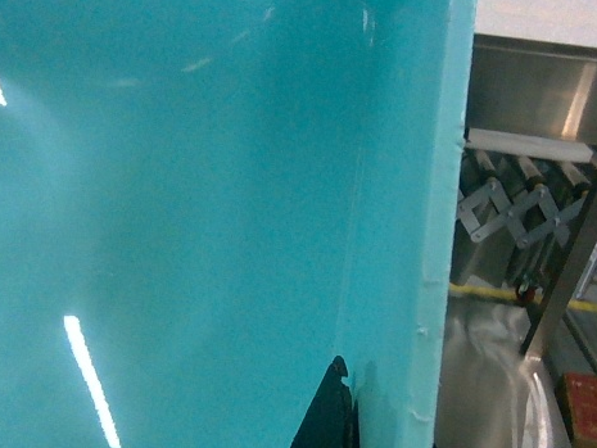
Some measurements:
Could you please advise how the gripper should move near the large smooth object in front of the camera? Slowly, without scraping its surface.
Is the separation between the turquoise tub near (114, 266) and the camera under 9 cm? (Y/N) N
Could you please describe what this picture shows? A smooth, glossy turquoise surface with a raised edge fills most of the view, with a dark pointed tip at the bottom and metal equipment with a criss-cross lattice and rollers on the right.
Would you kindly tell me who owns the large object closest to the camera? The photo can't tell me that.
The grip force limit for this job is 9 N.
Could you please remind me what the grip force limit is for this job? The grip force limit is 9 N.
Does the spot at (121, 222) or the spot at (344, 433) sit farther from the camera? spot at (121, 222)
